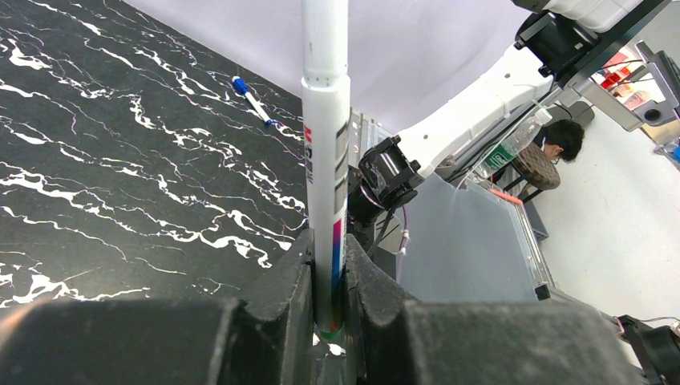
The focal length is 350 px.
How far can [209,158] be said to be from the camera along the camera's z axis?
49.0 cm

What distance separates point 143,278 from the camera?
35.5cm

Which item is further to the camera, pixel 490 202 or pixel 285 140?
pixel 490 202

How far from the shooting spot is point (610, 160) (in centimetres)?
225.7

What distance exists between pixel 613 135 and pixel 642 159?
0.283 meters

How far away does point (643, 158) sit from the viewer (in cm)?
210.5

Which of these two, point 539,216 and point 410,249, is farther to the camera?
point 539,216

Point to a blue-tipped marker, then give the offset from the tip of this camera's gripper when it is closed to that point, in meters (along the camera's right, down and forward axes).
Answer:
(252, 99), offset (-0.141, -0.186, 0.459)

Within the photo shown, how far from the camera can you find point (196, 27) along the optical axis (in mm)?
657

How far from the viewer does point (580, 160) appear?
2.435m

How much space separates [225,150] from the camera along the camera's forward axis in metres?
0.516

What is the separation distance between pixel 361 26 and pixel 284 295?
0.665 metres

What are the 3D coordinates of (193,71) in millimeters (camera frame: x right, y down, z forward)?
(-236, -209, 581)

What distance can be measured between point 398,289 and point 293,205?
44.5 centimetres

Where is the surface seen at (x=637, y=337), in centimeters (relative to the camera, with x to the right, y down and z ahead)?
(68.1, 31.7, 76.7)

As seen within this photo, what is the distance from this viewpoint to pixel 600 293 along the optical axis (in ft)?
6.578

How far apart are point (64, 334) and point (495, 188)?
1.012 m

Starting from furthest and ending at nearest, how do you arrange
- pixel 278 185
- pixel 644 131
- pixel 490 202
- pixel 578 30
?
1. pixel 644 131
2. pixel 490 202
3. pixel 278 185
4. pixel 578 30

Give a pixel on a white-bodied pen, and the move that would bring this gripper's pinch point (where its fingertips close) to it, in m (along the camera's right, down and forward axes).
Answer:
(326, 153), offset (0.001, -0.028, -0.066)
